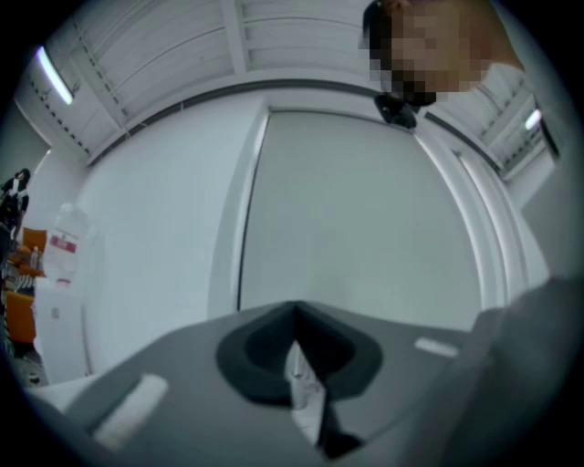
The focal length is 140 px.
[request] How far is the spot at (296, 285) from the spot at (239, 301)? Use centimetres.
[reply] 22.9 cm.
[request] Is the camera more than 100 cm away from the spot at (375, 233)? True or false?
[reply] False.
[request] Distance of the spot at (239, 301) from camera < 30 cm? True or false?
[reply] False.
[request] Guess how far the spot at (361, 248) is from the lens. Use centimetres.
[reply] 55.5 cm.
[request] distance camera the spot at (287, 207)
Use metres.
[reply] 0.624 m.
